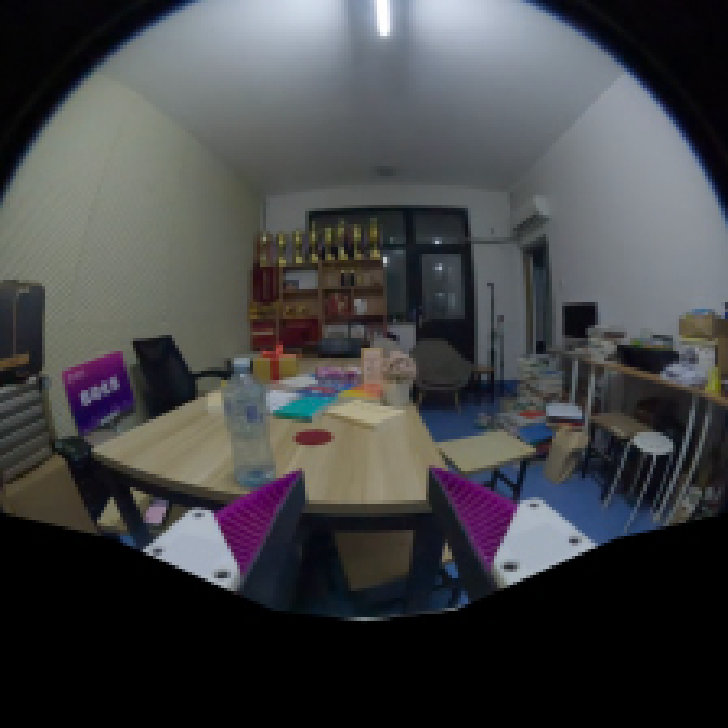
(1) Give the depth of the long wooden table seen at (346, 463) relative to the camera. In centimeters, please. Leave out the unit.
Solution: 53
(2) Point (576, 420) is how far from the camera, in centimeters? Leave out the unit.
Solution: 162
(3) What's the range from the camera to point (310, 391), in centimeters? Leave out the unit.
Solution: 103
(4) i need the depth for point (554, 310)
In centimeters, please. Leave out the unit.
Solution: 278
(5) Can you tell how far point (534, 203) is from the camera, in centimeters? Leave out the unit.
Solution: 247
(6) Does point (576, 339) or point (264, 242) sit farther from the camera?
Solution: point (264, 242)
